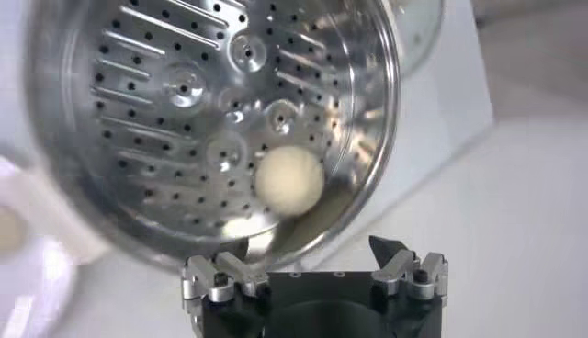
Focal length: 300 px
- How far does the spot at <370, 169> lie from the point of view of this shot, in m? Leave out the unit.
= 0.319
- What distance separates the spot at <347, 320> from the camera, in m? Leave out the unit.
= 0.129
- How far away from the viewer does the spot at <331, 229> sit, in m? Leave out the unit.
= 0.300
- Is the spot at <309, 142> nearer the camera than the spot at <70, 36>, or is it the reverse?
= spot at <70, 36>
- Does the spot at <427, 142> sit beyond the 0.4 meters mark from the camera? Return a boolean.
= True
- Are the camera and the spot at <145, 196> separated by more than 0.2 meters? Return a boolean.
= True
